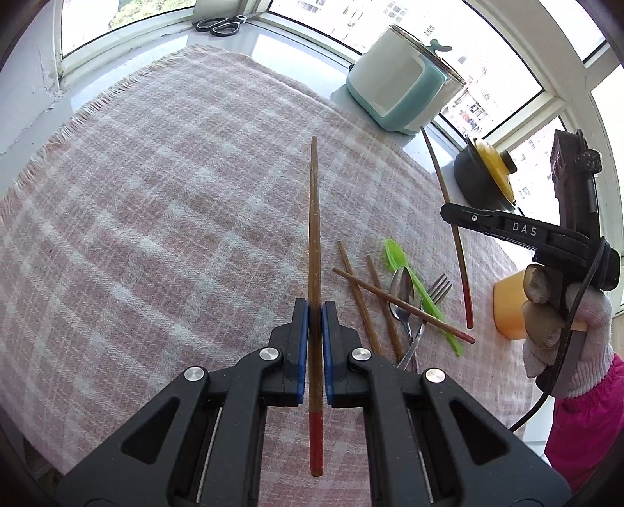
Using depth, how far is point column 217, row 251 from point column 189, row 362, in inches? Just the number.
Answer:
3.2
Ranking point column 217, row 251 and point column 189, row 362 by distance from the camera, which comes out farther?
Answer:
point column 217, row 251
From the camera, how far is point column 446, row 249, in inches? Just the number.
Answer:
11.4
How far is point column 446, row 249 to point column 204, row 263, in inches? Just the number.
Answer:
11.3
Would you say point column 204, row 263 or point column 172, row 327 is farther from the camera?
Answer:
point column 204, row 263
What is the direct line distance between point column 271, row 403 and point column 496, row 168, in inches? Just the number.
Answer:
18.5
